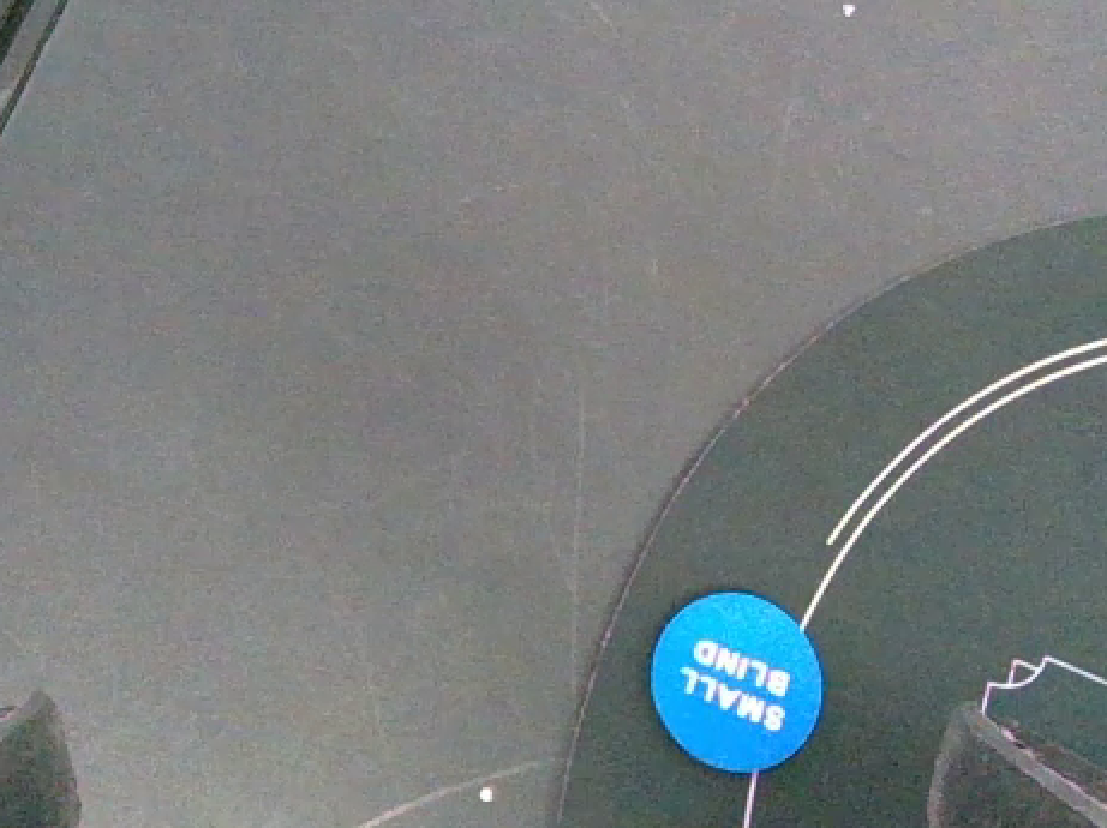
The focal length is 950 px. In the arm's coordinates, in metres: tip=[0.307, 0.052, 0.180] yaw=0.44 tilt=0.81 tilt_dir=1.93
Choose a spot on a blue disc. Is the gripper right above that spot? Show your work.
Blue disc: pixel (733, 661)
Where the gripper would land: (458, 779)
Offset right in the image: about 0.075 m
Offset up in the image: about 0.032 m
Image right, in the arm's axes = (cos(yaw), sin(yaw)) = (cos(0.44), sin(0.44)) = (0.905, 0.426)
Image up, in the arm's axes = (-sin(yaw), cos(yaw)) = (-0.426, 0.905)
Move = offset right * image right + offset up * image up = 0.075 * (0.905, 0.426) + 0.032 * (-0.426, 0.905) = (0.054, 0.061) m
Goal = tip + move = (0.307, 0.052) + (0.054, 0.061) = (0.361, 0.113) m
Distance to move = sqrt(0.054^2 + 0.061^2) = 0.081 m
Lined up (within 0.02 m)? 0.081 >= 0.02, so no
